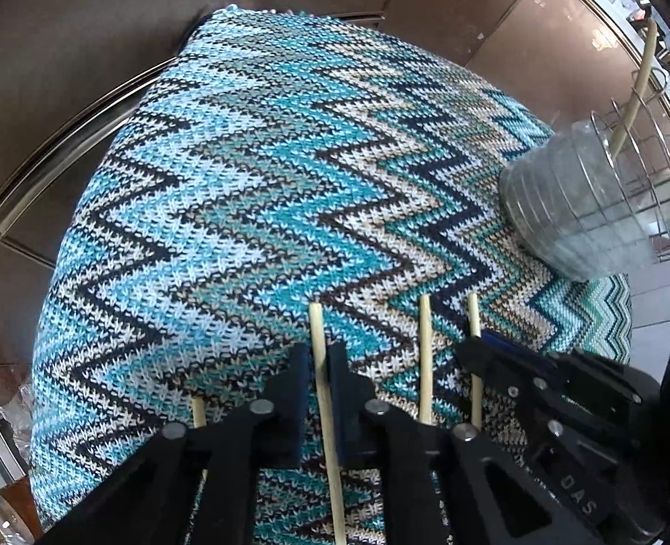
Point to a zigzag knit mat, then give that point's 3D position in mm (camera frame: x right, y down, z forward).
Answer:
(240, 187), at (-46, -42, 131)

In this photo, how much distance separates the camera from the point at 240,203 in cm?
12.9

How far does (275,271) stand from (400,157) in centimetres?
10.1

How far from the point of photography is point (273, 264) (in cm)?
12.7

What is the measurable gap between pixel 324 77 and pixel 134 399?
8.63 inches

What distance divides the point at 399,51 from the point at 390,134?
0.115 metres

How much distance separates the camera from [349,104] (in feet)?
0.528

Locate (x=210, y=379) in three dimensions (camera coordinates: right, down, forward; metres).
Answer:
(-0.053, 0.046, 0.109)

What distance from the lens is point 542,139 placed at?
0.222 meters

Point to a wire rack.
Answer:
[650, 149]

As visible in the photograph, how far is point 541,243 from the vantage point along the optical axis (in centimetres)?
16.2

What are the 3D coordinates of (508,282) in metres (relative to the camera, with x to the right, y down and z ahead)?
(0.114, 0.006, 0.163)

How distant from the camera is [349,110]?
0.160m

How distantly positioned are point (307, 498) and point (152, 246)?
0.141m

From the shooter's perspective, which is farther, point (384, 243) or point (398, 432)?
point (384, 243)

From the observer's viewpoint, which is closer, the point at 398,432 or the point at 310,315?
the point at 398,432

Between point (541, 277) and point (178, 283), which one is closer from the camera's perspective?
point (178, 283)

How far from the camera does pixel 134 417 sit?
9.4cm

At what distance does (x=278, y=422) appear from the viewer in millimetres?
77
